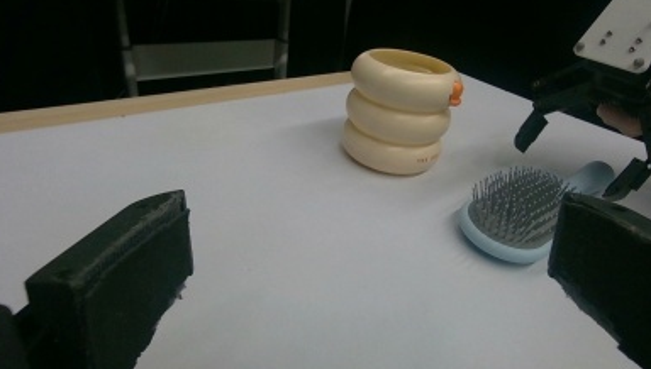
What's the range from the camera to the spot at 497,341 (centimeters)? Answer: 21.5 centimeters
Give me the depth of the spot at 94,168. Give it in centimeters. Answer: 30.2 centimeters
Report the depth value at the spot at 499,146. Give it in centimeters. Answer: 45.0 centimeters
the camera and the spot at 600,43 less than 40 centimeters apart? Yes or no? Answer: yes
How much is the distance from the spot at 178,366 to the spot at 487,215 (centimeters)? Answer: 22.8 centimeters
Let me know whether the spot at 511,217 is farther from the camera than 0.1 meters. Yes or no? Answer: yes
